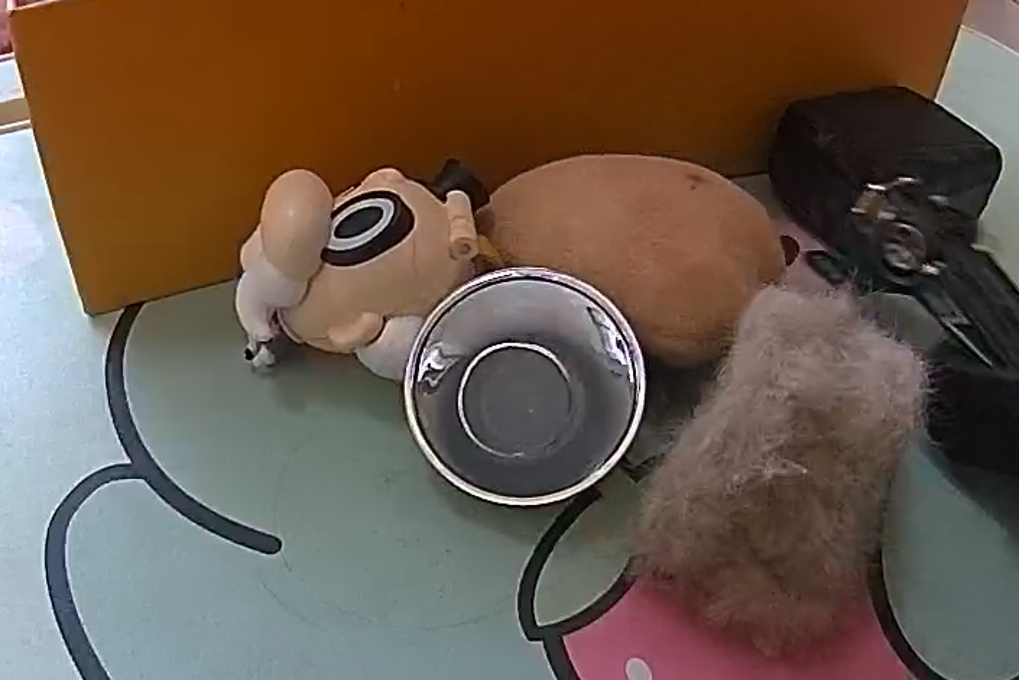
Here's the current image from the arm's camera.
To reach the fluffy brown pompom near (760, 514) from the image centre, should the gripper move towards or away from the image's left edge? away from
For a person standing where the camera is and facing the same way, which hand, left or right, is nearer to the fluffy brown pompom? right
